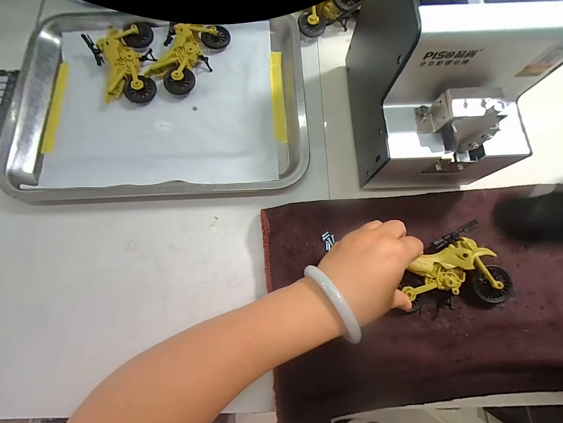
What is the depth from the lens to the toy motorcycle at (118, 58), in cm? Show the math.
Opposite edges: (136, 22), (136, 103)
Actual size across the line of sight ≈ 10.4 cm
Size in pixels = 103 - 22 = 81 px
Focal length ≈ 240 px
Depth = focal length × actual size / size in pixels = 240 × 10.4 / 81 = 30.8 cm
